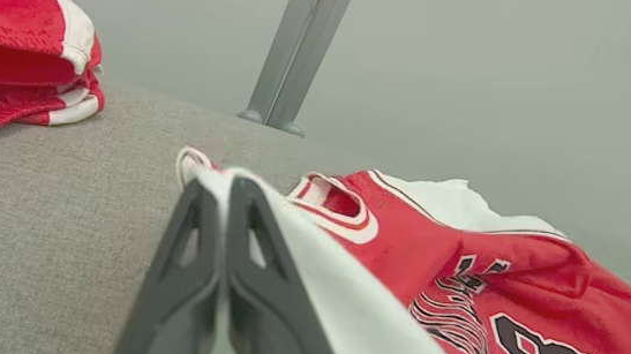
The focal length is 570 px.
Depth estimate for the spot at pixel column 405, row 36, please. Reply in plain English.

The depth of the spot at pixel column 405, row 36 is 0.783 meters.

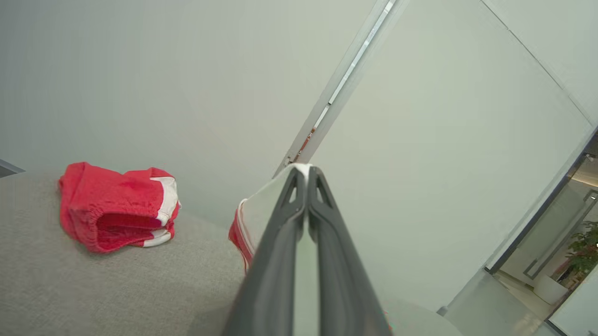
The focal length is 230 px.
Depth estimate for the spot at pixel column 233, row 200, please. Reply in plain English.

The depth of the spot at pixel column 233, row 200 is 0.754 meters.

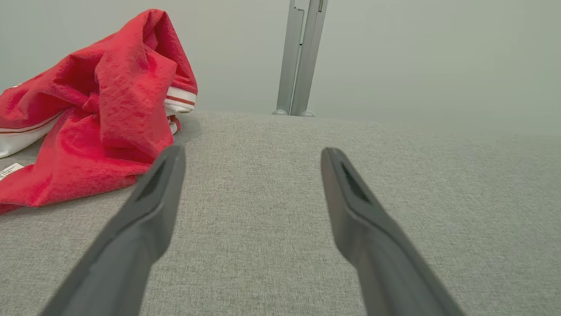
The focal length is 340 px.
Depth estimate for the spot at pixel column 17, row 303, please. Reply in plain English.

The depth of the spot at pixel column 17, row 303 is 0.195 meters.

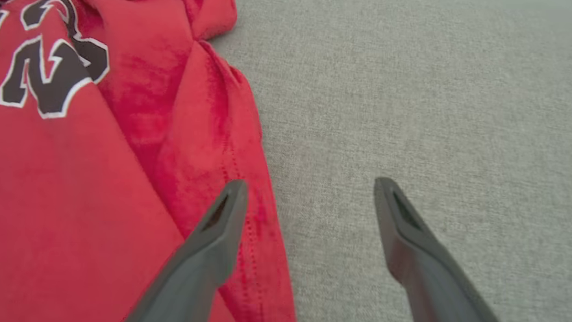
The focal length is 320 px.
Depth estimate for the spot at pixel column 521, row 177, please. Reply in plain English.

The depth of the spot at pixel column 521, row 177 is 0.164 meters.

